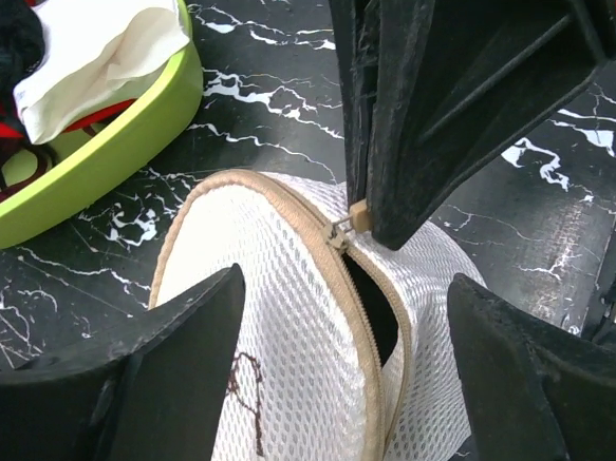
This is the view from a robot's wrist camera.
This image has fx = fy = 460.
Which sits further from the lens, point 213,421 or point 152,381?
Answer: point 213,421
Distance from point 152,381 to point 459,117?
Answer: ~9.8 cm
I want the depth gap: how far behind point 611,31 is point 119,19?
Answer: ~17.1 cm
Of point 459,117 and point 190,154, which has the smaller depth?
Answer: point 459,117
